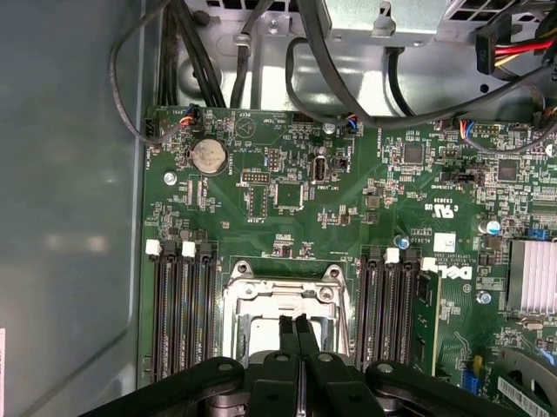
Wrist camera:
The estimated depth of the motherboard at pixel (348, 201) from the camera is 8.3 inches.
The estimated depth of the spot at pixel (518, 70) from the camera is 8.6 inches.
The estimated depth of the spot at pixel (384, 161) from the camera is 8.3 inches.
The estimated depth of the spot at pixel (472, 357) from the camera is 8.4 inches.
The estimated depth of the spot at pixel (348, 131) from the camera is 7.8 inches.
